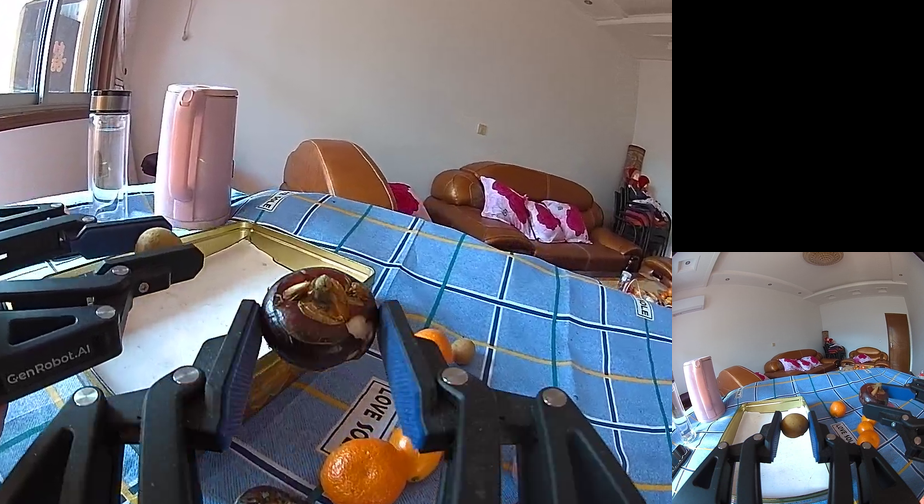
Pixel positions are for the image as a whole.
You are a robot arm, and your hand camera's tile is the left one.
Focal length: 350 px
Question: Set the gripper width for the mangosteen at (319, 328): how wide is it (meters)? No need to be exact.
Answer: Around 0.04 m, I'd say.

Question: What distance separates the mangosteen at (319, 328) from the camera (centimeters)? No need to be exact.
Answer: Close to 10 cm.

